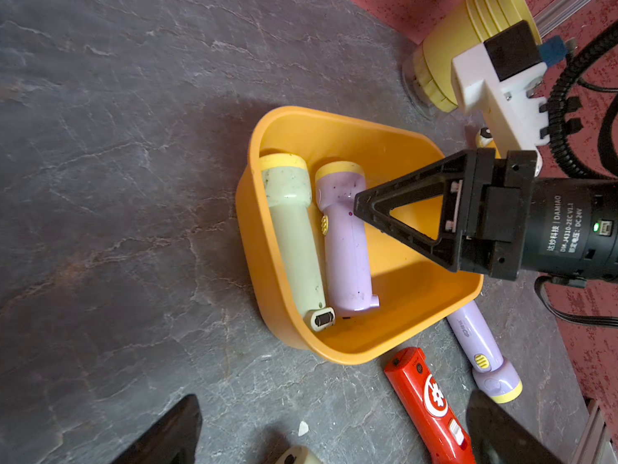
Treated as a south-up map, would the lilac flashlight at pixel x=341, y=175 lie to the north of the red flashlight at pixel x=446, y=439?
no
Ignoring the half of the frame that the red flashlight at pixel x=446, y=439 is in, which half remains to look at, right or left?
left
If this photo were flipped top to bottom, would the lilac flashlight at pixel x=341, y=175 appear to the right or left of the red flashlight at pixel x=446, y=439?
left
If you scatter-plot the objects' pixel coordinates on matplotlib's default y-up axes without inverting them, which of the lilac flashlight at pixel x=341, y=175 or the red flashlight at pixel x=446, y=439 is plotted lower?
the lilac flashlight
